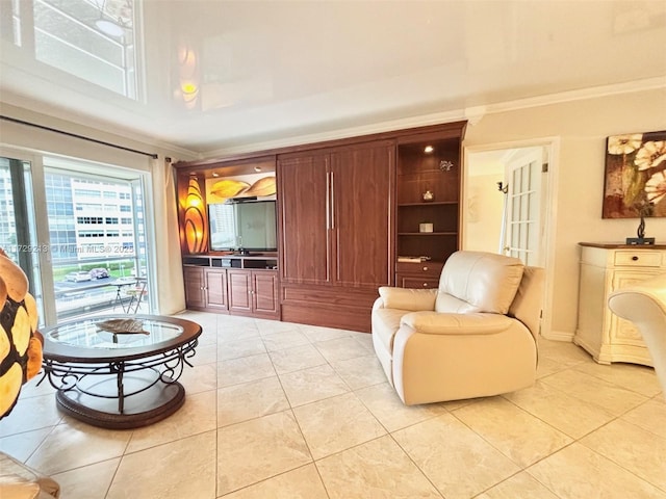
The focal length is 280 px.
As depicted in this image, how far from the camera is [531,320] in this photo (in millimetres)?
1800

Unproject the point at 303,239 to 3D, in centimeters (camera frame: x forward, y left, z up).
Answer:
(338, 35, 12)

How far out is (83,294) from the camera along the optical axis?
10.7ft

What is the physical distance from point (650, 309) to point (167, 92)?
3.32 metres

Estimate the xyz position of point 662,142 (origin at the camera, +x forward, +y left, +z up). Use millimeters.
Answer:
(2387, -2759, 894)

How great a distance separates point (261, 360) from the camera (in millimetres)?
2496

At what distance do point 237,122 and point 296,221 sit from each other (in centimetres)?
129

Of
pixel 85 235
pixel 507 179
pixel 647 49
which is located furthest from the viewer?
pixel 507 179

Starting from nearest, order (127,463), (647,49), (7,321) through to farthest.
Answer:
(7,321), (127,463), (647,49)

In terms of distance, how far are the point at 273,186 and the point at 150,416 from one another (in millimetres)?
2937

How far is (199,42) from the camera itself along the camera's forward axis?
1.83 metres

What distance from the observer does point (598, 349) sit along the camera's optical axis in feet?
7.69

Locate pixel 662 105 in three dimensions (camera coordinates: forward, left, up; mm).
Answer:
(2389, -2762, 1208)

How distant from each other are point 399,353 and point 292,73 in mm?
2186

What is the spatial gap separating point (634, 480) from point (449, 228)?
2.28 metres

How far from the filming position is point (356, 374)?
2.22 metres

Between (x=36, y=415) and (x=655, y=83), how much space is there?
5136 mm

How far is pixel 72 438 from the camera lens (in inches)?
61.2

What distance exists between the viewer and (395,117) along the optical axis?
3174mm

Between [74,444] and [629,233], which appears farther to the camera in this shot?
[629,233]

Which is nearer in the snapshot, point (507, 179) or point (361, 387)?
point (361, 387)

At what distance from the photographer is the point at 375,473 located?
4.30 feet

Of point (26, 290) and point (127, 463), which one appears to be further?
point (127, 463)
